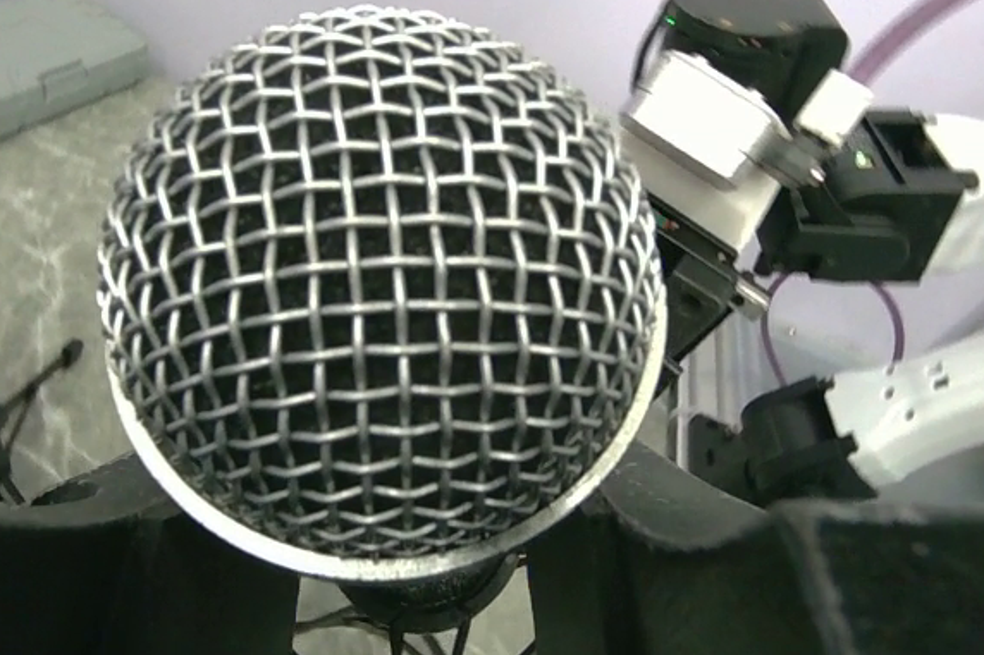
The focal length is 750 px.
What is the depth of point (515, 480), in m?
0.071
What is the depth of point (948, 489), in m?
0.706
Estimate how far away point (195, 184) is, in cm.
7.1
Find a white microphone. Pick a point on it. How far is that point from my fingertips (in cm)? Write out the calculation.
Where the fingertips would meet: pixel (423, 362), depth ~ 14.9 cm
White microphone: pixel (382, 291), depth ~ 6.6 cm
Ahead = object depth - fingertip depth = 6.6 - 14.9 = -8.3 cm
Right of the fingertips ~ 0.0 cm
Down from the fingertips ~ -1.6 cm
Straight-line distance = sqrt(ahead**2 + right**2 + down**2) = sqrt((-8.3)**2 + 0.0**2 + (-1.6)**2) = 8.5 cm
